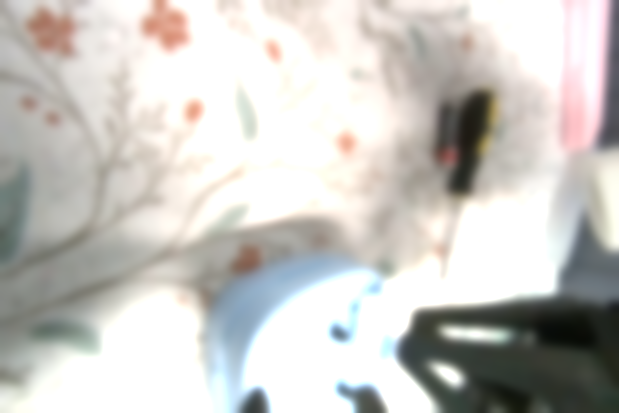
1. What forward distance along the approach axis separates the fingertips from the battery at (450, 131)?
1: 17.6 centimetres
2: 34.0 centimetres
1
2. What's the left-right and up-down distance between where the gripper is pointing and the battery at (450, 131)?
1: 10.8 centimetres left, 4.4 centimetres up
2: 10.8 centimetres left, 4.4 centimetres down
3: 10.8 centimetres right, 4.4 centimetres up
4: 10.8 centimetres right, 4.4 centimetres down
3
